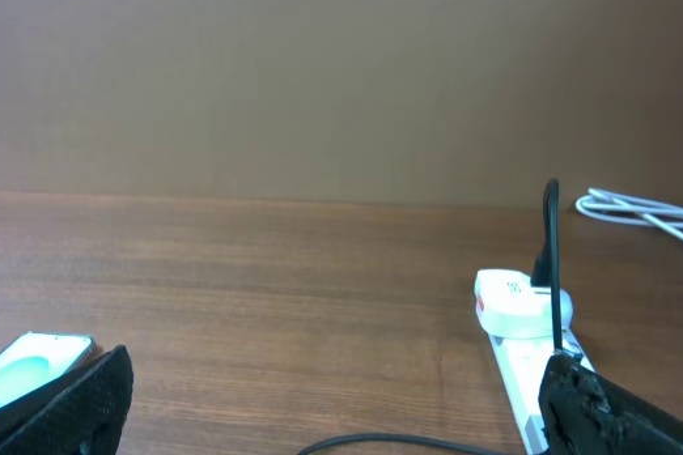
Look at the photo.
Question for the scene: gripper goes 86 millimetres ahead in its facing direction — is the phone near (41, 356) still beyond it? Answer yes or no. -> yes
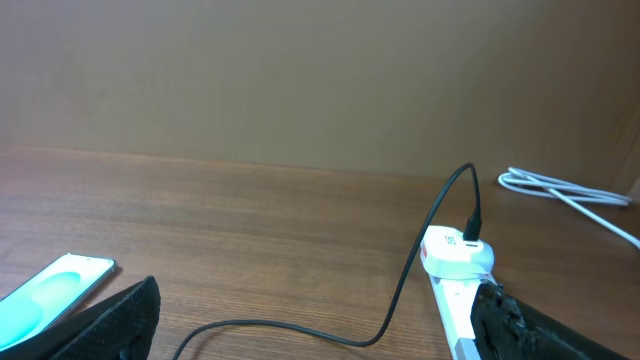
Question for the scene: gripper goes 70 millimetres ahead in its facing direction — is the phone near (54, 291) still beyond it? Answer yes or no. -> yes
